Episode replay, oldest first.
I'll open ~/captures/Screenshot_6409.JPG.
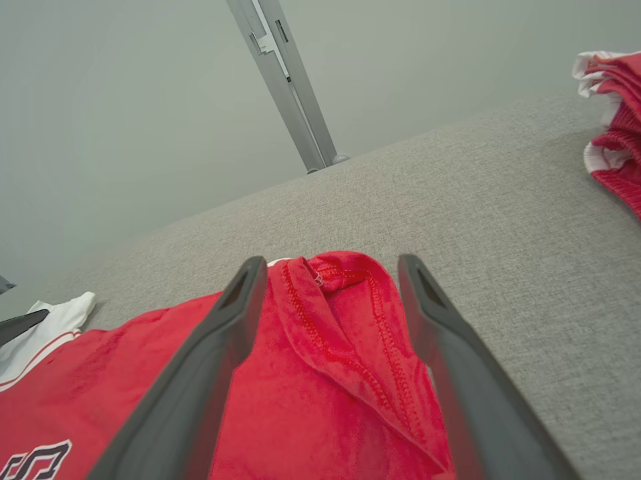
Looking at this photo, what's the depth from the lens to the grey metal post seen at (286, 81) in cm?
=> 54.1 cm.
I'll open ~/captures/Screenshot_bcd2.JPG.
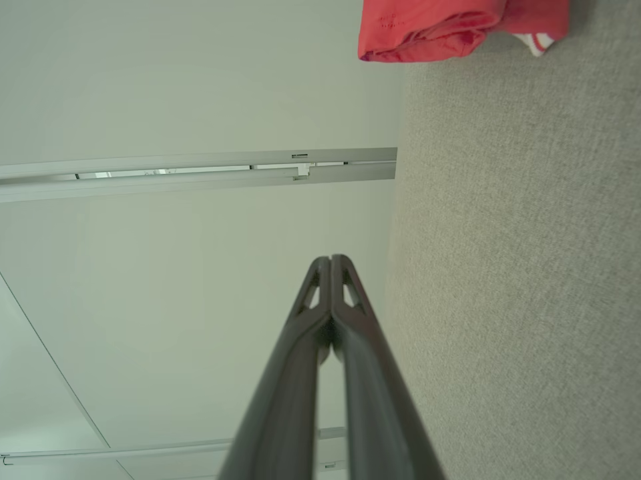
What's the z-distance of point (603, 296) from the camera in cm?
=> 13.9 cm.
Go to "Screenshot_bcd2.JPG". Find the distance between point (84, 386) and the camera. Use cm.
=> 85.9 cm.
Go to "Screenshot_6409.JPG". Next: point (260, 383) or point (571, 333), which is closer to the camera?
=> Point (571, 333).
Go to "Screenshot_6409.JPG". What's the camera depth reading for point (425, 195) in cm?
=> 24.9 cm.
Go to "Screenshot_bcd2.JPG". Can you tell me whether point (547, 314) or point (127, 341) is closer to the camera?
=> Point (547, 314).
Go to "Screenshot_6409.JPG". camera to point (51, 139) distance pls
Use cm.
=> 58.8 cm.
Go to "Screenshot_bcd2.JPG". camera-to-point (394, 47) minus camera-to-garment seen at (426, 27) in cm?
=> 3.7 cm.
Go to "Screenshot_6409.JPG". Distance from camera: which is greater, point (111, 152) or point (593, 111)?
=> Point (111, 152).
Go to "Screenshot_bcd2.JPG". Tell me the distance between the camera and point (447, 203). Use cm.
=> 26.7 cm.
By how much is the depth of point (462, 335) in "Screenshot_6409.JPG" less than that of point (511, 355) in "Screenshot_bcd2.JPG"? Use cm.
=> 12.3 cm.
